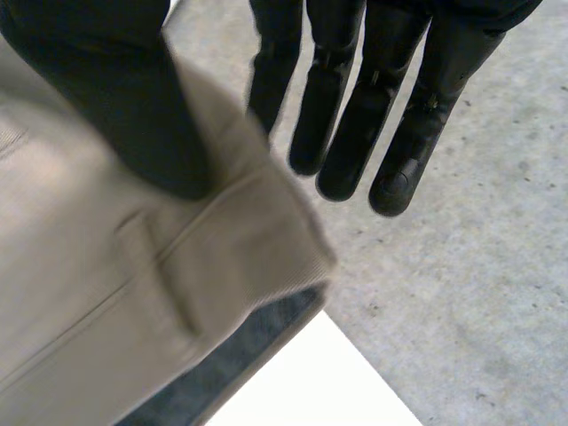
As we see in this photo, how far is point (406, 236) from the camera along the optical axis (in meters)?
0.59

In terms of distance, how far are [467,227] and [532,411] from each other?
0.931 feet

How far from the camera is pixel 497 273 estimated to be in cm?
53.5

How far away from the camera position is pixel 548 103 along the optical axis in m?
0.51

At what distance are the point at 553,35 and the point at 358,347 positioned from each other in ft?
1.90

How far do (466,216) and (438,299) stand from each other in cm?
14.3

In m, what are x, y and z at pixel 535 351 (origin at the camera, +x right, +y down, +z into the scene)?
(0.378, 0.210, 0.513)

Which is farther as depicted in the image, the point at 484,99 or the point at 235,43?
the point at 235,43

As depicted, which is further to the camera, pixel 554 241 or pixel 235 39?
pixel 235 39

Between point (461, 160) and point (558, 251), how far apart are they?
19.0 centimetres

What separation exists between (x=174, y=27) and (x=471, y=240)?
0.79 meters

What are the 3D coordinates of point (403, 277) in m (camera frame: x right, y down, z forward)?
(0.209, 0.115, 0.596)

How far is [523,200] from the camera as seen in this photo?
522 millimetres

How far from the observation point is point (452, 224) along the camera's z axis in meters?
0.56

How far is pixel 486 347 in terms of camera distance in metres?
0.54

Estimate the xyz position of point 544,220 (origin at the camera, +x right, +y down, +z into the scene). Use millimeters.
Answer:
(389, 15, 511)

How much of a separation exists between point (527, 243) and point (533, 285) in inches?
2.45

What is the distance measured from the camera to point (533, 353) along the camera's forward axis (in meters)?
0.51

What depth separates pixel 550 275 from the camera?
0.51 m

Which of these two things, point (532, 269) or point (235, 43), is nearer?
point (532, 269)

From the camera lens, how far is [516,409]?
20.56 inches
